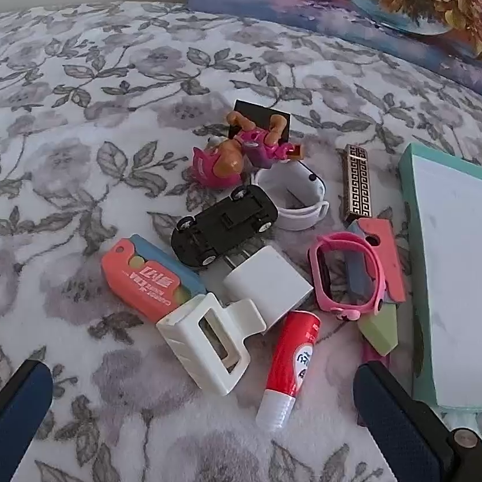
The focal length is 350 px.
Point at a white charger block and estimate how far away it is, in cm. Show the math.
Position in the image: (265, 279)
Edge pixels: (243, 262), (289, 310)
Size in pixels = √((289 − 243)² + (310 − 262)²) = 66 px
Real size ≈ 4.2 cm
Depth = focal length × real size ÷ size in pixels = 350 × 4.2 ÷ 66 = 22.3 cm
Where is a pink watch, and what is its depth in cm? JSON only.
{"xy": [339, 241], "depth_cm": 23.1}
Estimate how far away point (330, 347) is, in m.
0.22
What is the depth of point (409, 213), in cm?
25.9
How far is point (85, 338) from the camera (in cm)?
22.3
